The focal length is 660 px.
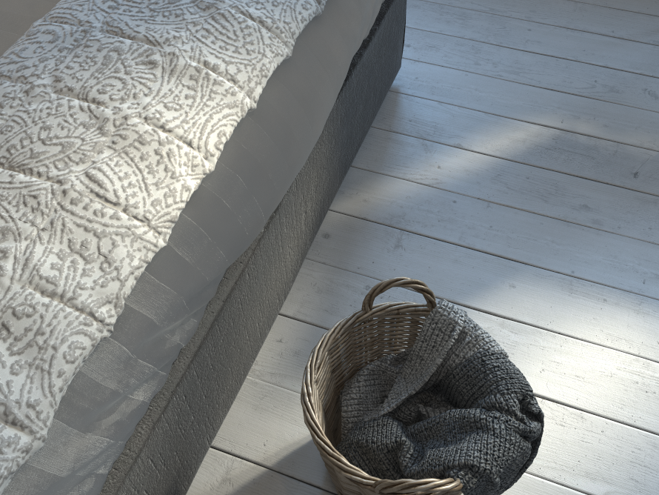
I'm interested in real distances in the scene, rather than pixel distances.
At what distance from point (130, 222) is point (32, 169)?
0.15 metres

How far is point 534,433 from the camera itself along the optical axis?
93cm

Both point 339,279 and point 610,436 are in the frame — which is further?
point 339,279

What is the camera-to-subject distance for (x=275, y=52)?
41.6 inches

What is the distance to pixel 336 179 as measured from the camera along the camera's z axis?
1.53 meters

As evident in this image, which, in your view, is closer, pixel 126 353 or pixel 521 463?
pixel 126 353

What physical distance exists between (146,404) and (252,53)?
551mm

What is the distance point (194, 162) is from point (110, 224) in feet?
0.50

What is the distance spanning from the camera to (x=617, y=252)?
1495mm

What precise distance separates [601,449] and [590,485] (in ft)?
0.25

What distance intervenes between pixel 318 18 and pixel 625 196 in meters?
0.89

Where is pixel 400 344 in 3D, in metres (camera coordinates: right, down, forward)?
(0.12, 0.17, 1.13)

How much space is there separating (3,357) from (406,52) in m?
1.56

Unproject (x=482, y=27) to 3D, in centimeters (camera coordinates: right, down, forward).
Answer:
(47, -68, 204)

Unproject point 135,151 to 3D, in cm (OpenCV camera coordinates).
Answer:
(-26, -13, 88)

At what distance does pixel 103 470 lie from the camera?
2.75 ft

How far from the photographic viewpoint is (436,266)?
1.48 metres

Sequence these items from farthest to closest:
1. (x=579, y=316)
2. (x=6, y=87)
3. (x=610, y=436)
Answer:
(x=579, y=316) → (x=610, y=436) → (x=6, y=87)

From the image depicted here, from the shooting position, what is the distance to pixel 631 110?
179 centimetres

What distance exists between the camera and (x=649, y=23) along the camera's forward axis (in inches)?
80.4

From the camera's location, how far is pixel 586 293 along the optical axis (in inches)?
56.1

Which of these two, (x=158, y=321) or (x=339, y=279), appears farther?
(x=339, y=279)

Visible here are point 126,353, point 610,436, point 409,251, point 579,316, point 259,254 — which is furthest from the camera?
point 409,251
